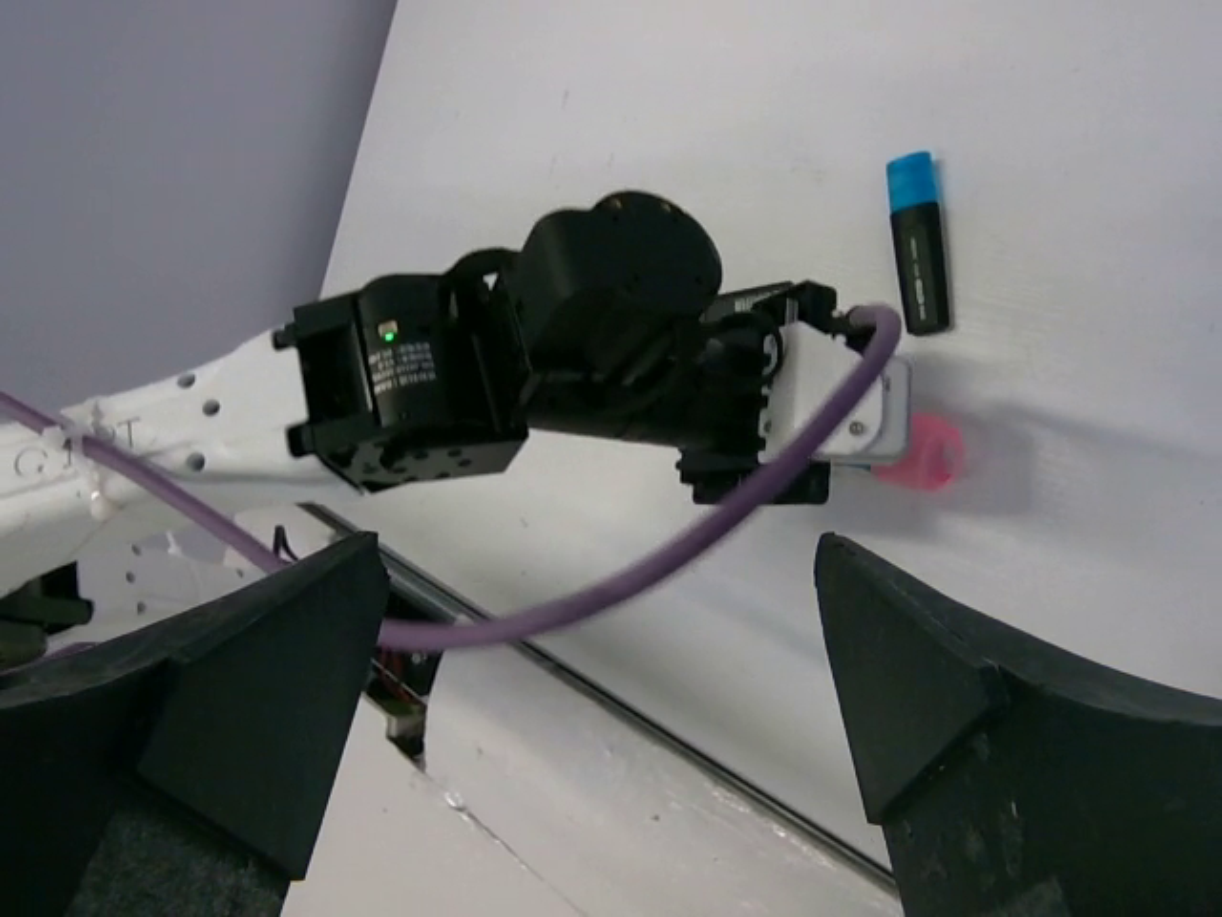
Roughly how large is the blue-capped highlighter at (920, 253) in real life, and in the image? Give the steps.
Real size ~ 10.7 cm
Edge pixels: (911, 154), (928, 335)
Size in the image = sqrt((928 - 911)**2 + (335 - 154)**2) = 182 px
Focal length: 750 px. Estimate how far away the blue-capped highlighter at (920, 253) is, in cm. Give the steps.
Depth = focal length * real size / size in the image = 750 * 10.7 / 182 = 44.1 cm
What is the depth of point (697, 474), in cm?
40.6
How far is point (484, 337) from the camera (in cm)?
31.5
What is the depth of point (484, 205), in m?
0.680
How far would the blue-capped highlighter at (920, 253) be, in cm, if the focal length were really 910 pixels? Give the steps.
Depth = focal length * real size / size in the image = 910 * 10.7 / 182 = 53.5 cm
